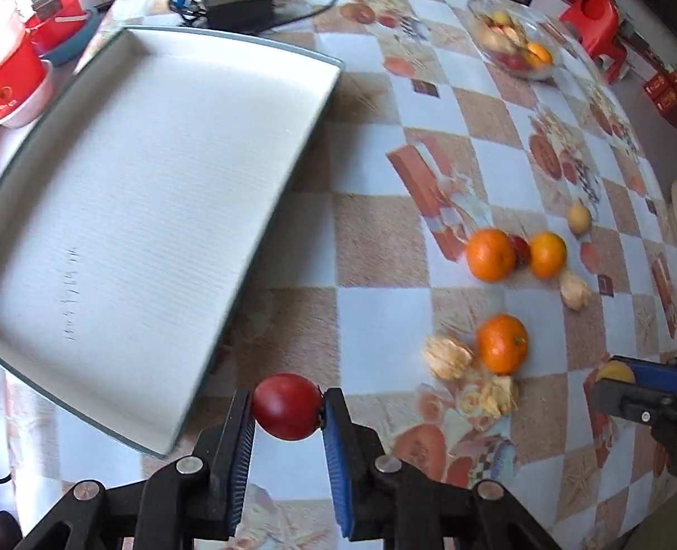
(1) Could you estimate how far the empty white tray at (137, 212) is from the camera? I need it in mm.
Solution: From the lens, the empty white tray at (137, 212) is about 204 millimeters away.
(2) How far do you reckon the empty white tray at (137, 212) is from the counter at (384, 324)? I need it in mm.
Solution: The Euclidean distance from the empty white tray at (137, 212) to the counter at (384, 324) measures 181 millimeters.
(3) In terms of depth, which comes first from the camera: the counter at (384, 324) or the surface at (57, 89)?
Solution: Comparing the counter at (384, 324) with the surface at (57, 89), the nearer to the camera is the counter at (384, 324).
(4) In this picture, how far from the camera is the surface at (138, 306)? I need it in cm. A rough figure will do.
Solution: Relative to the camera, the surface at (138, 306) sits at a depth of 19 centimeters.
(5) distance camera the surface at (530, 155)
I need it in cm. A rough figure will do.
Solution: Measured from the camera, the surface at (530, 155) is 28 centimeters away.
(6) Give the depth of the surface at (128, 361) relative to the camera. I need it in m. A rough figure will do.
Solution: From where the picture was taken, the surface at (128, 361) is about 0.18 meters away.
